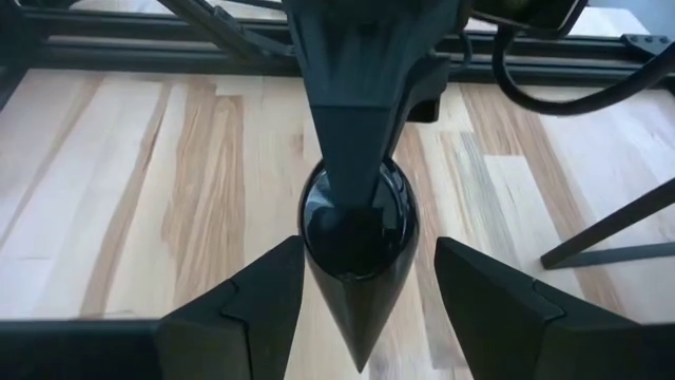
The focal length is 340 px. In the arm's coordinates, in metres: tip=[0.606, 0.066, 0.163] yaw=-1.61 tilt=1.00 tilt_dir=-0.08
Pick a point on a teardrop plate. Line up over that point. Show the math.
Teardrop plate: pixel (357, 234)
Where the gripper would land: (371, 248)
Offset right in the picture ≈ -0.005 m
Offset up in the picture ≈ 0.001 m
Picture right, in the arm's axes = (cos(yaw), sin(yaw)) = (cos(-1.61), sin(-1.61)) = (-0.039, -0.999)
Picture up, in the arm's axes = (-sin(yaw), cos(yaw)) = (0.999, -0.039)
Move = offset right · picture right + offset up · picture up = -0.005 · (-0.039, -0.999) + 0.001 · (0.999, -0.039) = (0.001, 0.005) m
New position = tip + move = (0.606, 0.066) + (0.001, 0.005) = (0.607, 0.071) m
Length of the move = √(0.001² + 0.005²) = 0.005 m
Lined up before moving (within 0.02 m)? 0.005 < 0.02, so yes
